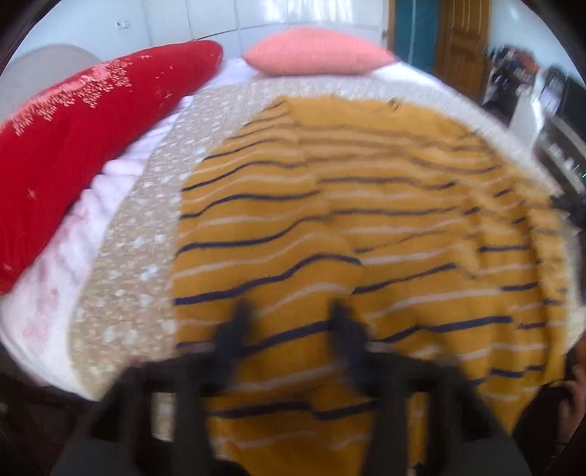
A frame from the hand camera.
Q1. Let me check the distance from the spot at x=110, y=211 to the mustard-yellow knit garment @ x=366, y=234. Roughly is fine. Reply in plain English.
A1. The distance is about 304mm.

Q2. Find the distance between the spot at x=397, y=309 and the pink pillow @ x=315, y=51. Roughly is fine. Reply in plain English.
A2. Estimated: 596mm.

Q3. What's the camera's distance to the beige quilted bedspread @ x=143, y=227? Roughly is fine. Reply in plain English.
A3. The camera is 195mm from the beige quilted bedspread @ x=143, y=227.

